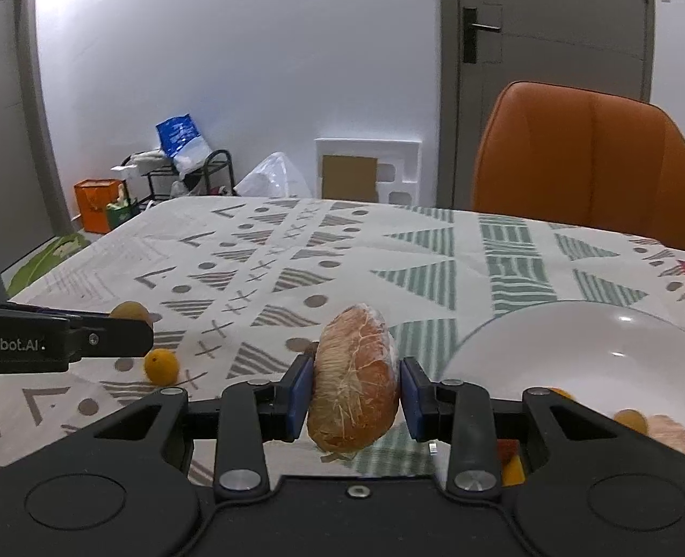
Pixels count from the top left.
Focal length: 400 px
please estimate depth for the white ceramic plate at x=615, y=343 Answer: 8.6 inches
More than 40 inches between the camera and the orange padded chair at x=588, y=161? Answer: no
The small orange round fruit at x=162, y=366 — depth? Answer: 9.5 inches
What distance is the spot at x=175, y=290 from the camera at? Answer: 13.5 inches
